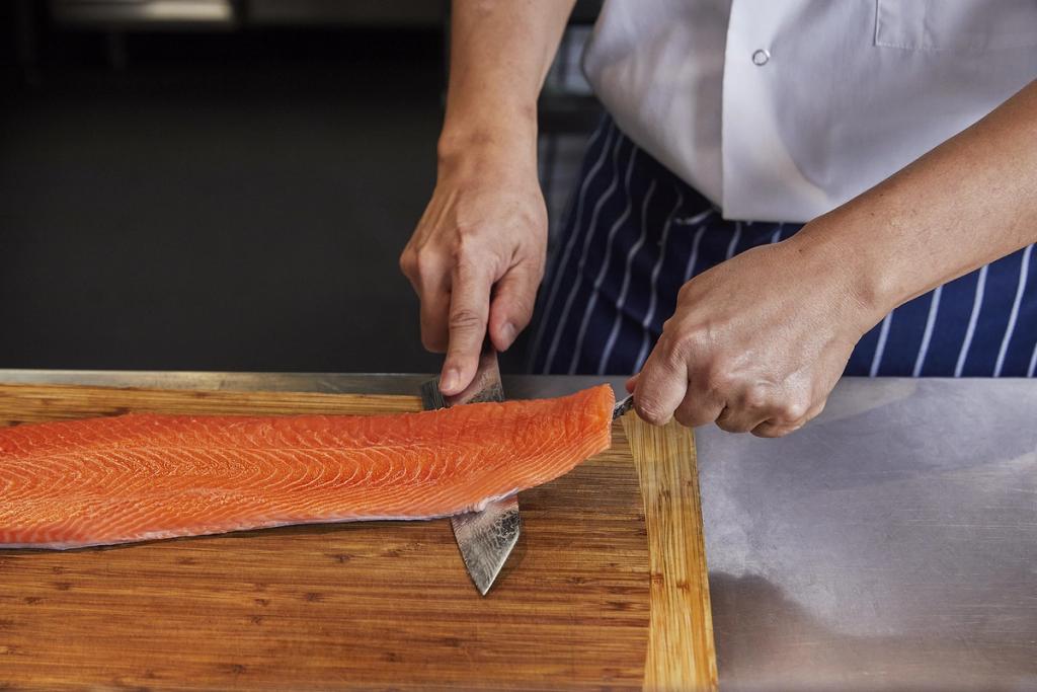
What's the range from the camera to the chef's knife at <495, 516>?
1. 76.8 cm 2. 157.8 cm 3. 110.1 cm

3

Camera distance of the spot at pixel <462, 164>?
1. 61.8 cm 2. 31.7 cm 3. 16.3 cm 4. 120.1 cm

4

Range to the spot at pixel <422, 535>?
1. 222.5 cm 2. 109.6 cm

2

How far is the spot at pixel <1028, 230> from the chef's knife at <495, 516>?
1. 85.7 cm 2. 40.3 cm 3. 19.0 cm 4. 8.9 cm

2

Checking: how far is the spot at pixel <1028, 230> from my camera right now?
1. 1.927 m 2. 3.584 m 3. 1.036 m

3

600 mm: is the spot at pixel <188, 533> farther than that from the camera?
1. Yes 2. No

1

